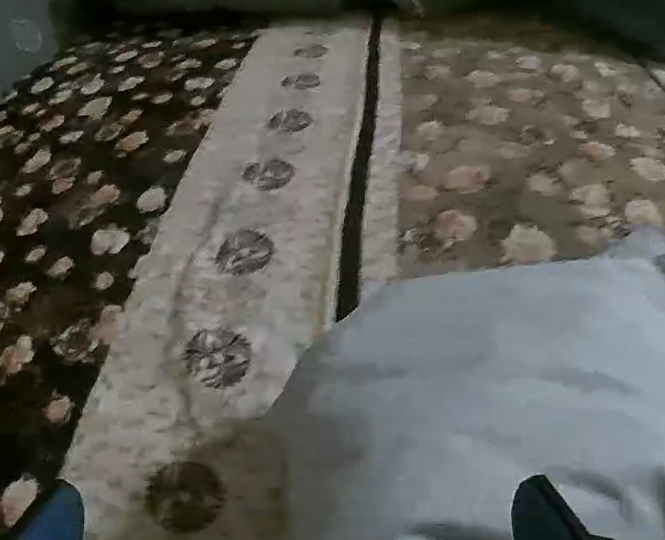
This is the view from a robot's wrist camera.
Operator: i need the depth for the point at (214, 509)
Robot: Somewhere near 10.4 in.
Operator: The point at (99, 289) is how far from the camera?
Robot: About 15.8 in.
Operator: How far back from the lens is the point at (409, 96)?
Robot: That's 23.0 in.
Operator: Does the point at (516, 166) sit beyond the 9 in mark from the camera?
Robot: yes
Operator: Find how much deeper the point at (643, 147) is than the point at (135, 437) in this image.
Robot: Something like 7.4 in.
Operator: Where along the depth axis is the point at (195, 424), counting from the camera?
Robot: The depth is 12.0 in.
